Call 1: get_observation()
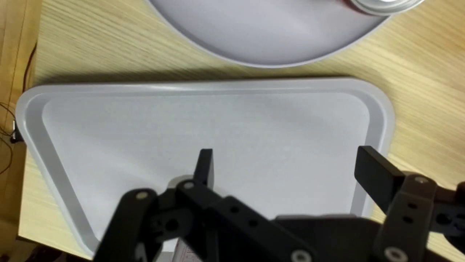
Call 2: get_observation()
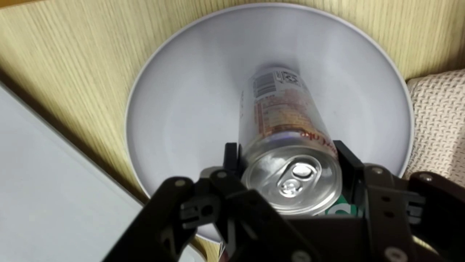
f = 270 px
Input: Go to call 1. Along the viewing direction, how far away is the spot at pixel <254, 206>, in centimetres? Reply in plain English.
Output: Estimated at 35.8 centimeters.
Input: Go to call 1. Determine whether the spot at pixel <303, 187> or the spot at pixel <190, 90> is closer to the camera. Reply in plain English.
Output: The spot at pixel <190, 90> is nearer the lens.
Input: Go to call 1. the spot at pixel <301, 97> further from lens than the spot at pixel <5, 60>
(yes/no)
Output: No
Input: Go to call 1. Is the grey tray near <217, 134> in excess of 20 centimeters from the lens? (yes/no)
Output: Yes
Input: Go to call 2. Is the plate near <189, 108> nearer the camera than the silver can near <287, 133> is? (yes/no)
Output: No
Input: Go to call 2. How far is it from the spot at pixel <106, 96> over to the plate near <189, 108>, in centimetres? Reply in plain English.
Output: Looks like 8.1 centimeters.
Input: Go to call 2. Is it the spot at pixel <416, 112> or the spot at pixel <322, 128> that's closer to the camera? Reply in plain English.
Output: The closer one is the spot at pixel <322, 128>.
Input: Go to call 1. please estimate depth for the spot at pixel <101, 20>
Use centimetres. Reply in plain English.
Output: 25.7 centimeters.
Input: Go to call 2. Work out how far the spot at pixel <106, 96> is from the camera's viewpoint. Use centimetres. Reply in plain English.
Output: 25.4 centimeters or so.
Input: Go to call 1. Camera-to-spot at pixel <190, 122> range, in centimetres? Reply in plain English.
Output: The camera is 30.3 centimeters from the spot at pixel <190, 122>.
